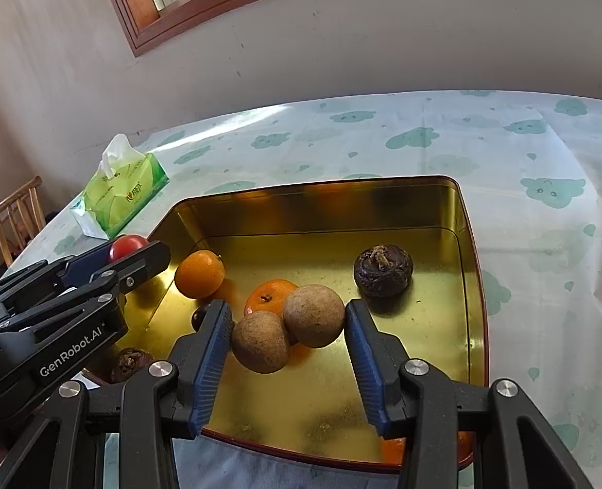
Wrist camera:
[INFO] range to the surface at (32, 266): 15 centimeters
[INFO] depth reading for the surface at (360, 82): 57 centimeters
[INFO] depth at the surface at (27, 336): 8 centimeters
